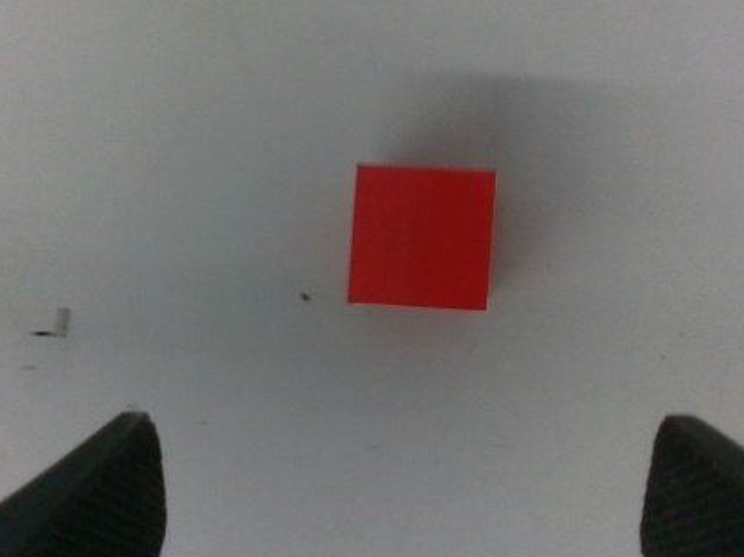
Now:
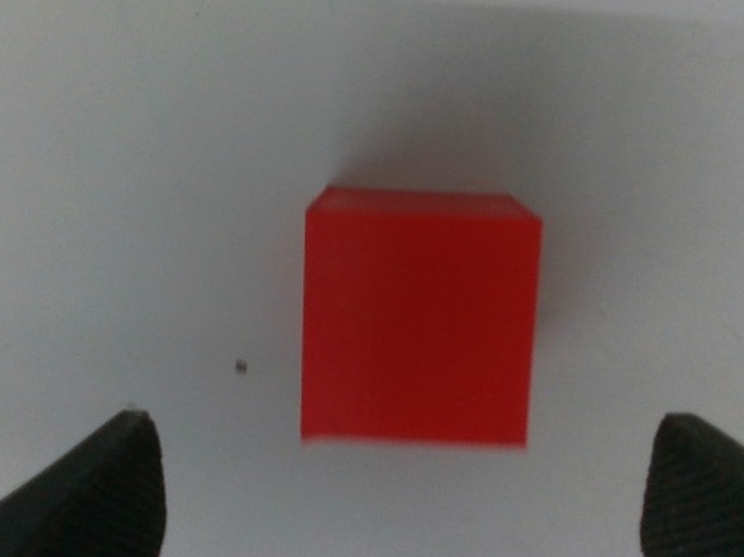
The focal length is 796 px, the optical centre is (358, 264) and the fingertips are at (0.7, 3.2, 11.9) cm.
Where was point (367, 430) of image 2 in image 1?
[389, 300]
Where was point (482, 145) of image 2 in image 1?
[467, 151]
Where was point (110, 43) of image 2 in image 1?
[236, 81]
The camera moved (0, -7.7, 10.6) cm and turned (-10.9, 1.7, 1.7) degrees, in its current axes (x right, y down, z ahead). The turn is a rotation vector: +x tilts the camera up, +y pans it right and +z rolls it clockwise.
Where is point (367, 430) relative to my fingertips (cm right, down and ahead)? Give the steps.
Match in image 1: (389, 300)
Lens distortion: small
With the camera's turn undone = (389, 300) rotated by (10.9, -1.7, -1.7) degrees = (364, 147)
Disparity in y = 147 - 430 = -283 px
Pixels from centre = 147 - 264 = -117 px
Depth = (focal length * move down - pixels from centre * move ahead) / disparity = (796 * (-7.7) - (-117) * 10.6) / (-283) = (-6129.2 - (-1240.2)) / (-283) = -4889 / (-283) = 17.3 cm
Right of the camera = (x - centre x) * depth / focal length = (367 - 358) * 17.3 / 796 = 0.2 cm
Down from the camera = (y - centre y) * depth / focal length = (430 - 264) * 17.3 / 796 = 3.6 cm
Offset = (right, down, depth) - fingertips = (0.2, 3.6, 17.3) - (0.7, 3.2, 11.9) = (-0.5, 0.4, 5.4) cm
Between the fingers? no
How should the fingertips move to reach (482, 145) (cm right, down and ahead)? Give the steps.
Match in image 1: (467, 151)
Lens distortion: small
With the camera's turn undone = (467, 151) rotated by (10.9, -1.7, -1.7) degrees = (442, -12)
Disparity in y = -12 - 145 = -157 px
Pixels from centre = -12 - 264 = -276 px
Depth = (focal length * move down - pixels from centre * move ahead) / disparity = (796 * (-7.7) - (-276) * 10.6) / (-157) = (-6129.2 - (-2925.6)) / (-157) = -3203.6 / (-157) = 20.4 cm
Right of the camera = (x - centre x) * depth / focal length = (482 - 358) * 20.4 / 796 = 3.2 cm
Down from the camera = (y - centre y) * depth / focal length = (145 - 264) * 20.4 / 796 = -3.0 cm
Offset = (right, down, depth) - fingertips = (3.2, -3.0, 20.4) - (0.7, 3.2, 11.9) = (2.5, -6.2, 8.5) cm
Between the fingers? no
